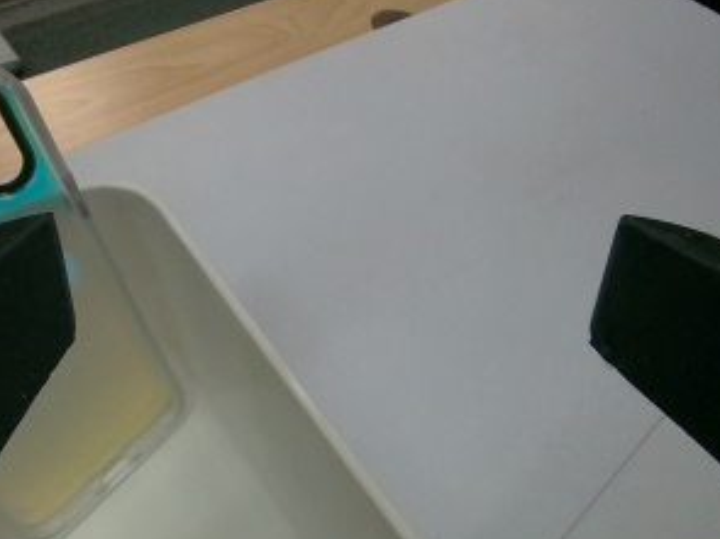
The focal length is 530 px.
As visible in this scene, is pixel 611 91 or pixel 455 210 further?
pixel 611 91

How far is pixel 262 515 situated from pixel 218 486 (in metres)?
0.020

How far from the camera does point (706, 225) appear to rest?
0.348 meters

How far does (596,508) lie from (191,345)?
181 millimetres

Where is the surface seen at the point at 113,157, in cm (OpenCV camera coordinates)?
(-13.8, -6.3, 28.4)

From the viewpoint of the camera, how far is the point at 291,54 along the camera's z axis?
40.0cm

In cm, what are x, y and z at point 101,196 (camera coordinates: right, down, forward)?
(-8.0, -2.3, 15.6)

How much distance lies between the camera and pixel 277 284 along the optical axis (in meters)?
0.261

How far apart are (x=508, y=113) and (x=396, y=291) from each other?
17.6cm

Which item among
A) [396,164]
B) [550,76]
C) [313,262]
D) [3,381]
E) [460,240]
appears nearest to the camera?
[3,381]

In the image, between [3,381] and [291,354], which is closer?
[3,381]

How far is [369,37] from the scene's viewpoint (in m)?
0.397

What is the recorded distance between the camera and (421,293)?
0.275m

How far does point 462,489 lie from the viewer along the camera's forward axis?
8.79 inches

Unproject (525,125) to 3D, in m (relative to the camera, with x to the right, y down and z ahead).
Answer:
(0.110, -0.097, 0.371)

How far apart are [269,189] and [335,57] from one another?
0.447ft

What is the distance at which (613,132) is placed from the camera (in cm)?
38.6

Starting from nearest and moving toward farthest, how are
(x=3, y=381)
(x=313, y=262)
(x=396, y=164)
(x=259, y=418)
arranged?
1. (x=3, y=381)
2. (x=259, y=418)
3. (x=313, y=262)
4. (x=396, y=164)

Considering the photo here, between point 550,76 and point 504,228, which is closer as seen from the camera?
point 504,228

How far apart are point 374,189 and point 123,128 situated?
0.164 m

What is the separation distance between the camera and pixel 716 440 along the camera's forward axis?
0.075m

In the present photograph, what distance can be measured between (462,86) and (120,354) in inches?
11.68

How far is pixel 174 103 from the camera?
344mm
